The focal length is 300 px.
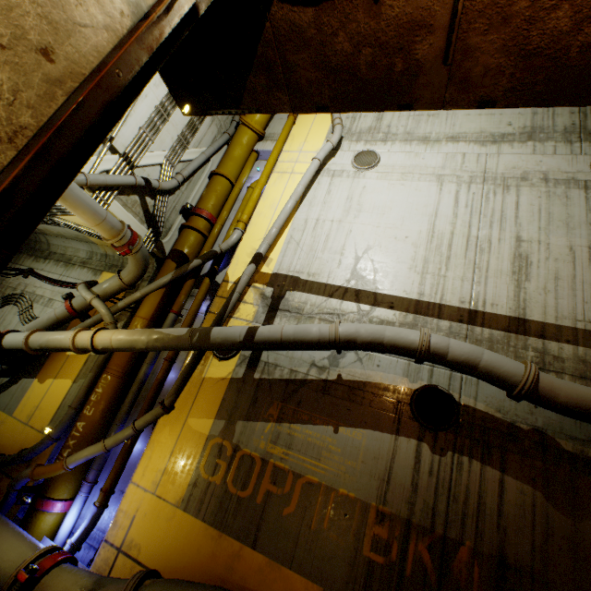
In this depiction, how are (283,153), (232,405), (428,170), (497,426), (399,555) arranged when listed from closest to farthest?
(399,555) < (497,426) < (232,405) < (428,170) < (283,153)

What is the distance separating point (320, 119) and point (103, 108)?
10540 mm

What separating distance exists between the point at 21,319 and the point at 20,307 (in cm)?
53

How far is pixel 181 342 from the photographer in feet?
20.2

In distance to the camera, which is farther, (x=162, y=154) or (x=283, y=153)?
(x=283, y=153)

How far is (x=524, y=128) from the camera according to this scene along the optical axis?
7902mm

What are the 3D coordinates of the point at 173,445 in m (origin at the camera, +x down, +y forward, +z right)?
(3.27, 6.45, -2.67)

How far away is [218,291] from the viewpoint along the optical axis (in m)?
7.97

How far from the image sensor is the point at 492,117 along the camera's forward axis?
27.3 feet

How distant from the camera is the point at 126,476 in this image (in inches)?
269

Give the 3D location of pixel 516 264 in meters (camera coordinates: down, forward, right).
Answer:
(-0.67, 6.38, 4.77)

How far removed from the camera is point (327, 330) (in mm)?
5469

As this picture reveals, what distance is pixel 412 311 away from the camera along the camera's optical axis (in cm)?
648

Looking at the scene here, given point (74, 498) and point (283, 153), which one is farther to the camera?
point (283, 153)

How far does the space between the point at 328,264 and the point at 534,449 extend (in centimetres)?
529

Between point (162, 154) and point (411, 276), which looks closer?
point (411, 276)

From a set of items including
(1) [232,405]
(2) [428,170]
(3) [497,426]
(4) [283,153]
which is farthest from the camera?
(4) [283,153]

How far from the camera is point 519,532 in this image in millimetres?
4578

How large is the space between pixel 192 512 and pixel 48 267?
9.37 m

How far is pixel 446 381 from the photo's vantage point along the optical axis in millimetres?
5723

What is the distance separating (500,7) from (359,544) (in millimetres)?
7230

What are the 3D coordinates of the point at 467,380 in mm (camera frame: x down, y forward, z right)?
(1630, 5641, 3287)

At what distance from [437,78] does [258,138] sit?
312 inches
